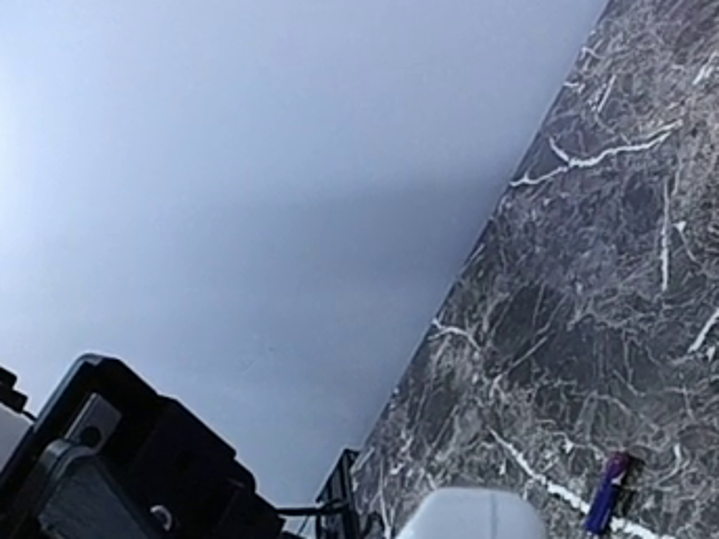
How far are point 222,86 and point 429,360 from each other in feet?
1.147

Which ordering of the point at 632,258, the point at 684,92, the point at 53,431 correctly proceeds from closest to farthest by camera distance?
the point at 53,431, the point at 632,258, the point at 684,92

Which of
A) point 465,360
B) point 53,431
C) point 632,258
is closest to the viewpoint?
point 53,431

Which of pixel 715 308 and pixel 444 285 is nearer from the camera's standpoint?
pixel 715 308

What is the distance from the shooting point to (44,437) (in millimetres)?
161

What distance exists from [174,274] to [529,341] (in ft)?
1.358

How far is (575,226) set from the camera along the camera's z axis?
0.511 metres

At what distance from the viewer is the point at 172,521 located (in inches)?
6.49

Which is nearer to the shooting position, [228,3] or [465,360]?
[465,360]

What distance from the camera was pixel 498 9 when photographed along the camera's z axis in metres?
0.721

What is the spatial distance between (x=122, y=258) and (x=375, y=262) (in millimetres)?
273

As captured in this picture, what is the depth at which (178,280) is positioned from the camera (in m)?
0.756

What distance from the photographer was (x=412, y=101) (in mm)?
733

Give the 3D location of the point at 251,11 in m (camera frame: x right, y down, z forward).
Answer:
(-0.114, -0.268, 0.708)

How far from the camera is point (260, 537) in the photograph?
181mm

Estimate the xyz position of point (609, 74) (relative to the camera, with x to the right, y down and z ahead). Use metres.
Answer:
(0.217, -0.176, 0.592)

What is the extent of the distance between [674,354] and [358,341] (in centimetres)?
48.0

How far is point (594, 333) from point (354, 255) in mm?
380

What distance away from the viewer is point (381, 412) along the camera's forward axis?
798 mm

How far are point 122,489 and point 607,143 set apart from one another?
0.481 meters

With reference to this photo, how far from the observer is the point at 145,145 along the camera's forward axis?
72.6cm

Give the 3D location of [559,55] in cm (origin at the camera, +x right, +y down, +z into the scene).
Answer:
(21.1, -23.4, 73.1)

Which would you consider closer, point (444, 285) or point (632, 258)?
point (632, 258)
